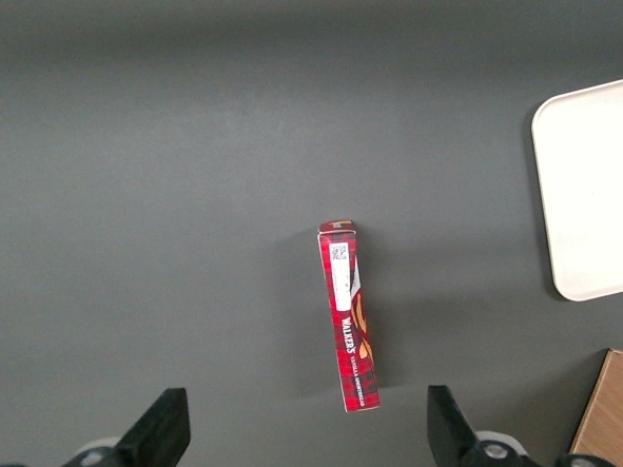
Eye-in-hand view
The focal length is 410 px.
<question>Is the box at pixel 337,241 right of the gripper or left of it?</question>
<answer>right</answer>
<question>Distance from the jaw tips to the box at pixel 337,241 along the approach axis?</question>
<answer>about 28.4cm</answer>
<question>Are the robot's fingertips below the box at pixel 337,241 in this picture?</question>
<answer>yes</answer>
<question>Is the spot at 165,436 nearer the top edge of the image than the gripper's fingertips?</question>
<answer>no</answer>
